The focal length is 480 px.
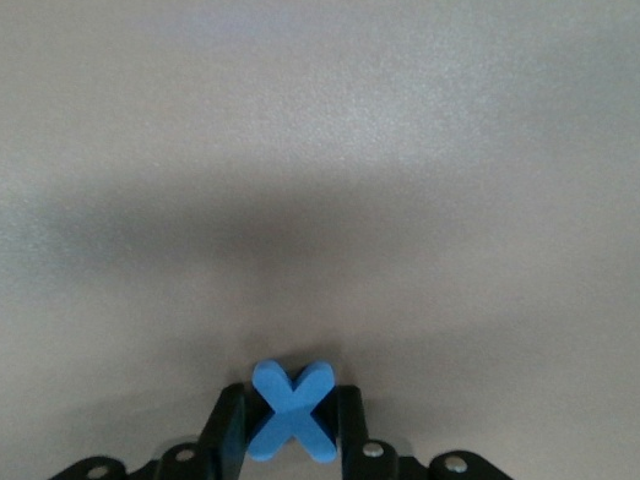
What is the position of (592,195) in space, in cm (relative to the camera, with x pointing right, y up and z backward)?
(8.6, 1.4, -14.7)

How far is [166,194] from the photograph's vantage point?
147 mm

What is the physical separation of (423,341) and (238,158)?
3.25 inches

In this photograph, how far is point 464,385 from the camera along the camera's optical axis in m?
0.155

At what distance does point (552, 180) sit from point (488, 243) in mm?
28

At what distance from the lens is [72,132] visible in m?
0.145

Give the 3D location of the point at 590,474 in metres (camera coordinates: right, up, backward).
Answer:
(0.092, -0.080, -0.160)

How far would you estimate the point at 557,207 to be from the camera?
0.148 meters

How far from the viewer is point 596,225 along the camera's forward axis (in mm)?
149

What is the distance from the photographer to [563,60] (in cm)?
14.2

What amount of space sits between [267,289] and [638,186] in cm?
12.1

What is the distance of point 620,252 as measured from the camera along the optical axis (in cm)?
15.0

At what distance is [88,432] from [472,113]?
161 millimetres

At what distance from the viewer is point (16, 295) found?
0.151 meters

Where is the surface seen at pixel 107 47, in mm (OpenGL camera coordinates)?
(-64, 58, -141)

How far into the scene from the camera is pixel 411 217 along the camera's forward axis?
0.486 feet

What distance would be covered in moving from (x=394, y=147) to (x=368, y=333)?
0.195 feet

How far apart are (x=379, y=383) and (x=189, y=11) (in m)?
0.130
